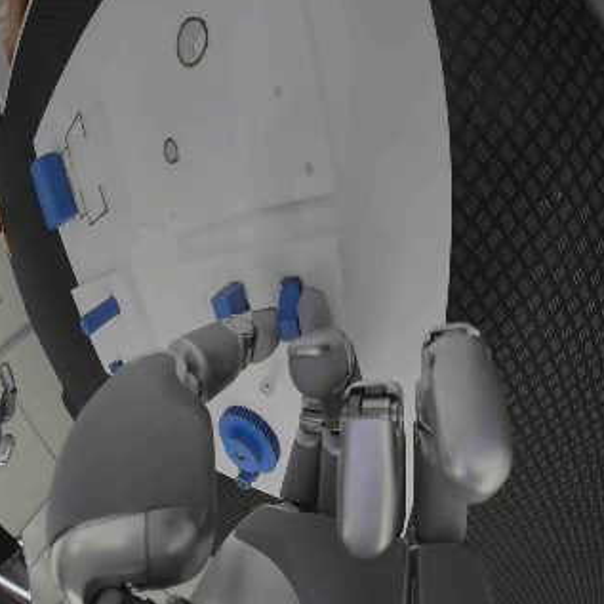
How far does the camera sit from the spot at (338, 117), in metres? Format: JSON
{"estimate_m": 0.104}
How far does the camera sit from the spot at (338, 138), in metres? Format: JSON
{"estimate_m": 0.108}
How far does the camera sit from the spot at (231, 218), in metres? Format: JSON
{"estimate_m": 0.140}
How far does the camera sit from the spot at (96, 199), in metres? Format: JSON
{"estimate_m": 0.154}
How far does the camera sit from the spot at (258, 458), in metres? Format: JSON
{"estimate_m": 0.191}
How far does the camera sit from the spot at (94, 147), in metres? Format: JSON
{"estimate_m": 0.142}
